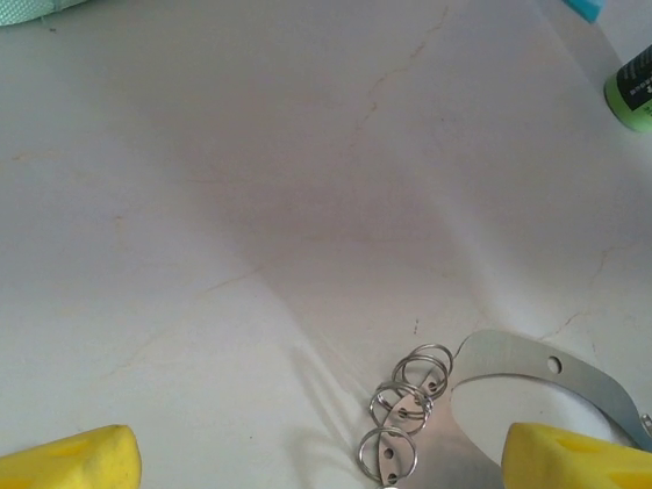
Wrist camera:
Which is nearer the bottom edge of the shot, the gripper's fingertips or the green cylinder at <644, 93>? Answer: the gripper's fingertips
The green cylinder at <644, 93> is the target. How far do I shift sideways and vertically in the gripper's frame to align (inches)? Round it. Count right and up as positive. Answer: (9, 2)
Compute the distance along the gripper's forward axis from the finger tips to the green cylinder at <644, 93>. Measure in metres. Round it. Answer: 0.26
